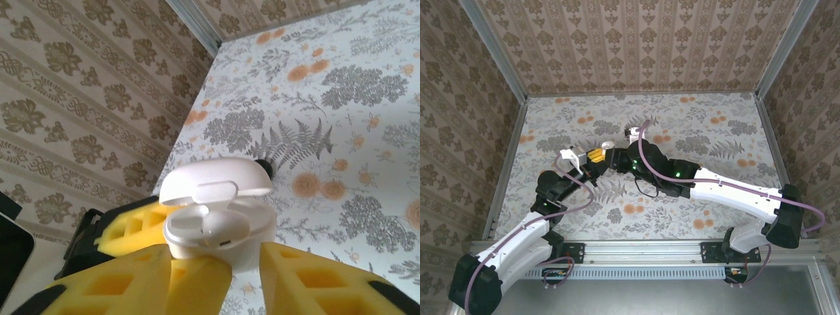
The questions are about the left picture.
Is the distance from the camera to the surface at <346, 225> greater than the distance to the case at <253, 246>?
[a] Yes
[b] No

[a] Yes

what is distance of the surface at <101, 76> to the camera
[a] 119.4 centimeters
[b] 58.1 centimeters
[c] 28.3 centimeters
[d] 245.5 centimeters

[b] 58.1 centimeters

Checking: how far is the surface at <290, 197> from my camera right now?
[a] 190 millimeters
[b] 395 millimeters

[b] 395 millimeters

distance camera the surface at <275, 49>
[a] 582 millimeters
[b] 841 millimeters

[a] 582 millimeters

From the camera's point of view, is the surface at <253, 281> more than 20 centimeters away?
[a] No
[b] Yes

[b] Yes

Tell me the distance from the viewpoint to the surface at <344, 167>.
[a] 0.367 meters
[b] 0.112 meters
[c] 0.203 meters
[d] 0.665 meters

[a] 0.367 meters

